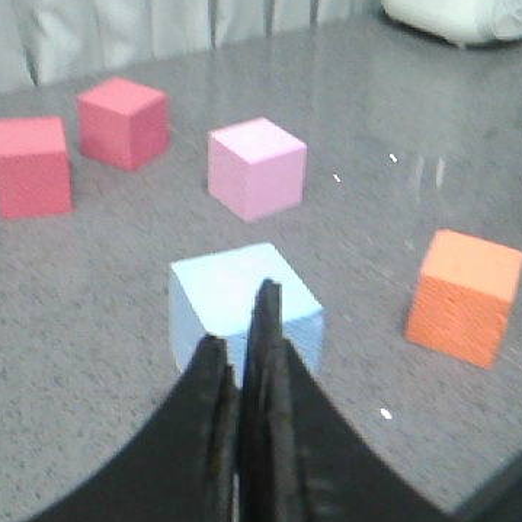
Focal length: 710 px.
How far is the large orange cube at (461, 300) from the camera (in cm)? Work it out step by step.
Actual size ≈ 8.1 cm
Endpoints: (447, 352), (480, 239)
Size in pixels = √((480 − 447)² + (352 − 239)²) = 118 px
Distance = focal length × actual size / size in pixels = 710 × 8.1 / 118 = 48.7 cm
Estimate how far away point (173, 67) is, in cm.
89.1
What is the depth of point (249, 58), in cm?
92.7
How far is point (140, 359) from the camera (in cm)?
46.9
